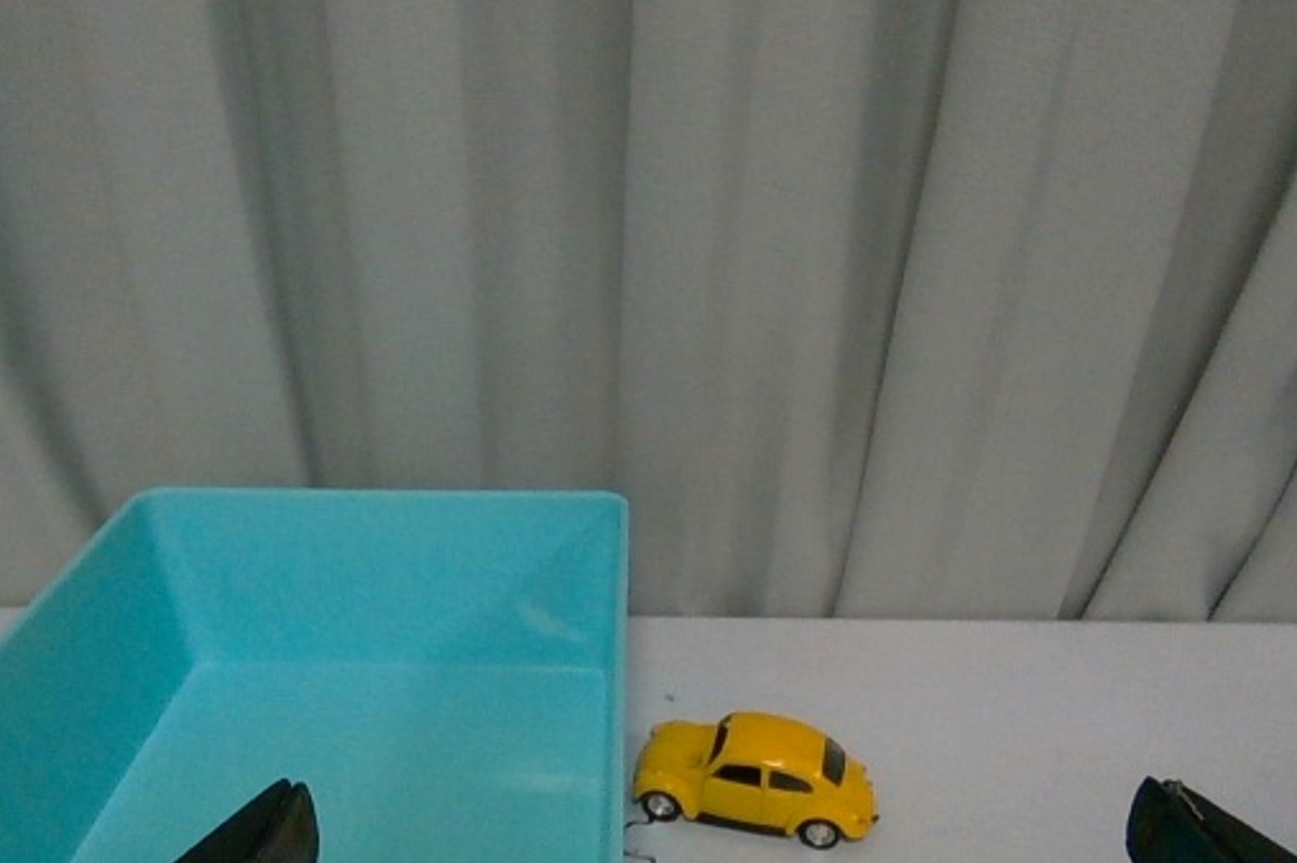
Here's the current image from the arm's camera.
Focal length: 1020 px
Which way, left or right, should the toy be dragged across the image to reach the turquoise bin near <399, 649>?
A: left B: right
A
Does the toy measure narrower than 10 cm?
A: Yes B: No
A
